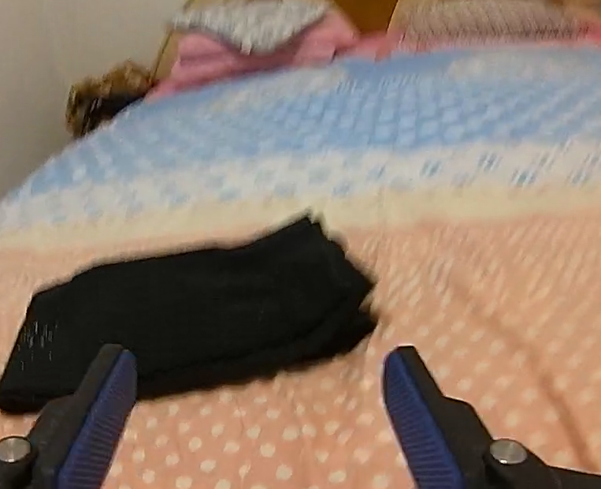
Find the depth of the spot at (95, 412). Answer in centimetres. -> The depth is 8.4 centimetres.
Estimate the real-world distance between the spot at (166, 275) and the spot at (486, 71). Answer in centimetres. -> About 88.6 centimetres, straight-line.
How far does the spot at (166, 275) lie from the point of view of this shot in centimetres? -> 40.0 centimetres or so.
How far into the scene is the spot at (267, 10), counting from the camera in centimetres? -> 139.7 centimetres, roughly.
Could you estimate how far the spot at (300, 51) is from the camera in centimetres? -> Roughly 137.2 centimetres from the viewpoint.
